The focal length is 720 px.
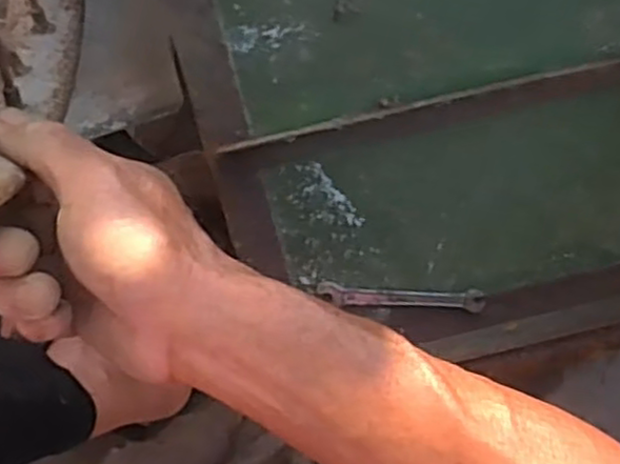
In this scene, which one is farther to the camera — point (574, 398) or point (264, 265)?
point (574, 398)

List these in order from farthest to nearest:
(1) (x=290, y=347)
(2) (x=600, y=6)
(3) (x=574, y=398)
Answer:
1. (3) (x=574, y=398)
2. (2) (x=600, y=6)
3. (1) (x=290, y=347)

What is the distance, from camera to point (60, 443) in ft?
1.909

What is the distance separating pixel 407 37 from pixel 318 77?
0.187 feet

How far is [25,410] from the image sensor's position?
0.544 meters

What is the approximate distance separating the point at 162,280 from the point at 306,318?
0.189ft

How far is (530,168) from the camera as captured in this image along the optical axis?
0.424m

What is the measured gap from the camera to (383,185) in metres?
0.426

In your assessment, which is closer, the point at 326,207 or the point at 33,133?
the point at 33,133

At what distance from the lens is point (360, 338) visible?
29.7cm

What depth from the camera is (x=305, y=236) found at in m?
0.438

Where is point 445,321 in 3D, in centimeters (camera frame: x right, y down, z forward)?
(8.6, 5.7, 44.9)

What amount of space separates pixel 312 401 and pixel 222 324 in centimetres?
4.8

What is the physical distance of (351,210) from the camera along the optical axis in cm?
43.1

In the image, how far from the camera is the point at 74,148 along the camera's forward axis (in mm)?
301

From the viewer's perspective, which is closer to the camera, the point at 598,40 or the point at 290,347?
the point at 290,347

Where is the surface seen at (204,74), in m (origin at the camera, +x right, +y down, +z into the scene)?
(-0.058, -0.089, 0.411)

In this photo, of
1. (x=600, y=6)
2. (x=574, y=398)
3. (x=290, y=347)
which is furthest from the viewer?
(x=574, y=398)

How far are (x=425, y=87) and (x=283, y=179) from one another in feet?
0.327

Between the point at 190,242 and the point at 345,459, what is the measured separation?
11.0 centimetres

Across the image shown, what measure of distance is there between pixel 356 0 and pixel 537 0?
10.8cm

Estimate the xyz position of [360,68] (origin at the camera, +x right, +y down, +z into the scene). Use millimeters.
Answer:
(29, -93, 404)

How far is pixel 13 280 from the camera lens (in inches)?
12.06
